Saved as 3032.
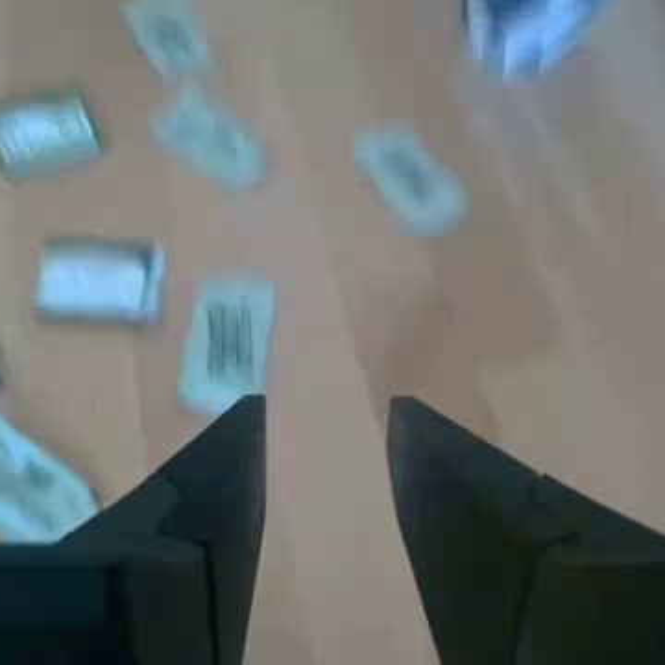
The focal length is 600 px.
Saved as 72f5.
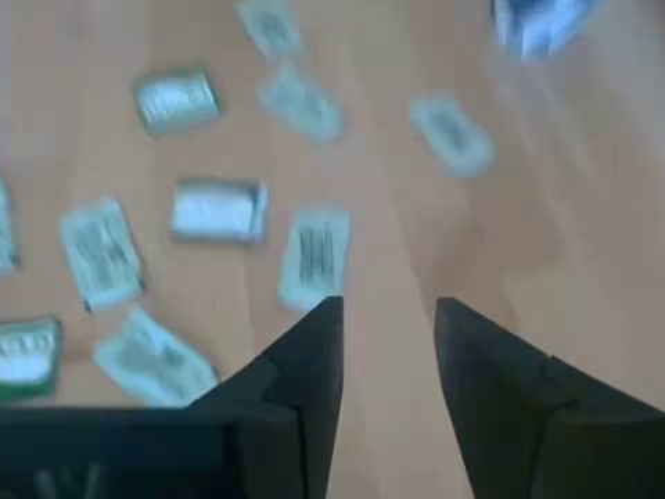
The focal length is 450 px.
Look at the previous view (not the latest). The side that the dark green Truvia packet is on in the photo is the left.
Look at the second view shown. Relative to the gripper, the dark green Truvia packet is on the left.
